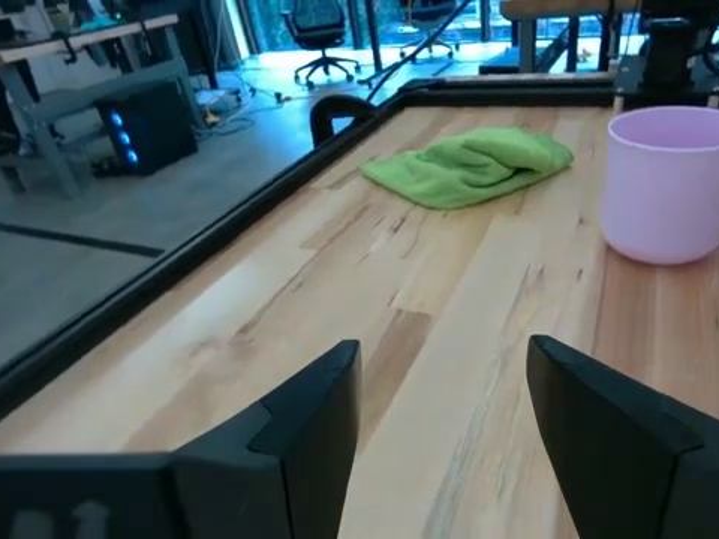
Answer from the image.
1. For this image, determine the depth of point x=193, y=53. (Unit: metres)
4.492 m
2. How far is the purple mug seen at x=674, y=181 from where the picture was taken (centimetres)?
28.3 cm
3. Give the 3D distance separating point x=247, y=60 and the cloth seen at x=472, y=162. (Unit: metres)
5.694 m
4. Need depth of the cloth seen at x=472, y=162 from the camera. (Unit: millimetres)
439 mm
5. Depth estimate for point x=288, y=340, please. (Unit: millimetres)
332 mm
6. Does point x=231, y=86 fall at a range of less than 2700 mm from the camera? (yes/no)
no
